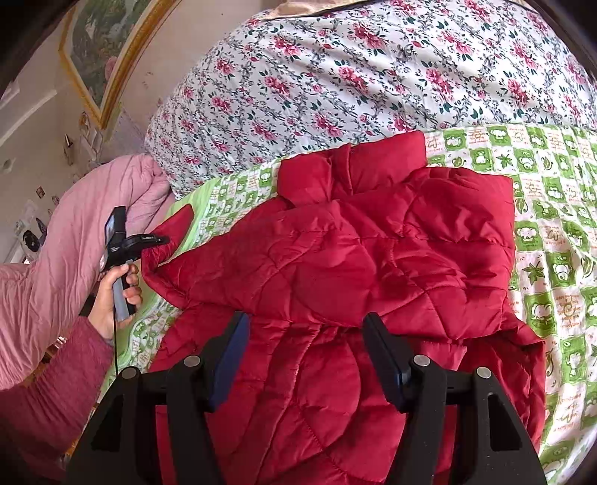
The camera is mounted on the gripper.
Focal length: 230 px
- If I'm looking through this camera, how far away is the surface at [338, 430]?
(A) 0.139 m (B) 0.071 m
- A
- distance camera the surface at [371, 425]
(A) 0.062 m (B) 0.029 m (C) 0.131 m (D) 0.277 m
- C
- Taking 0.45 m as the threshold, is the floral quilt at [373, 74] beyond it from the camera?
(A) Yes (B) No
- B
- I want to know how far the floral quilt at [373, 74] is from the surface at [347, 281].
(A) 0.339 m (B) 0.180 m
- A
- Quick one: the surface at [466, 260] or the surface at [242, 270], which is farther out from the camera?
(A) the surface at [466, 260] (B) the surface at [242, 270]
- B
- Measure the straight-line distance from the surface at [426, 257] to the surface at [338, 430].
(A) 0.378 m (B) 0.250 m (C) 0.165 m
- C
